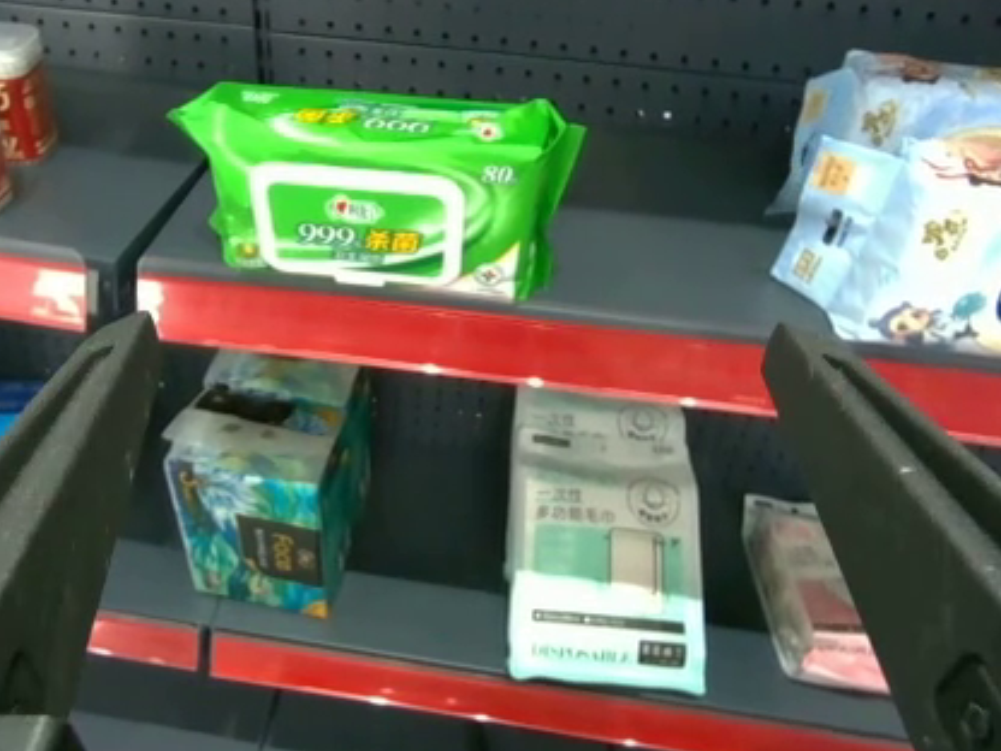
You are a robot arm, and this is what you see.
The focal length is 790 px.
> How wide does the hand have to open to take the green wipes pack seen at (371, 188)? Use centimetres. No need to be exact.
Roughly 10 cm.
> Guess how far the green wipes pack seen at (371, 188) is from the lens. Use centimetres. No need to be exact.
It's roughly 41 cm from the lens.
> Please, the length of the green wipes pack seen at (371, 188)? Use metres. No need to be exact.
Roughly 0.19 m.
